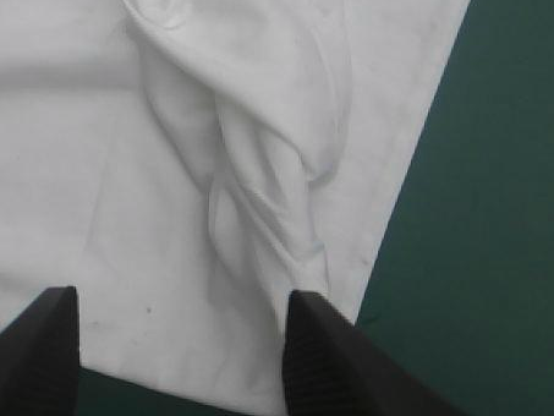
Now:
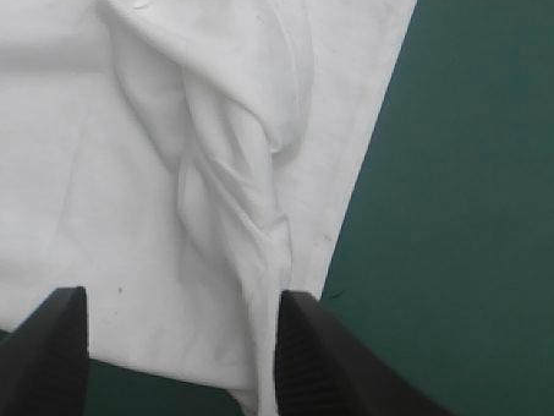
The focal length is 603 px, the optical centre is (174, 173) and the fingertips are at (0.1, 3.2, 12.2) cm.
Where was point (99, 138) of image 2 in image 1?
[128, 157]
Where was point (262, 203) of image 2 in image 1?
[298, 234]
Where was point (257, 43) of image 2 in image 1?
[293, 68]
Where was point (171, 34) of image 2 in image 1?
[203, 58]
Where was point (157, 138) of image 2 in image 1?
[187, 158]
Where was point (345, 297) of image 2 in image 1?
[383, 321]
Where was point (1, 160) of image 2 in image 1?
[27, 178]
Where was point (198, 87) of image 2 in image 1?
[231, 111]
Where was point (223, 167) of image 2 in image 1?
[256, 195]
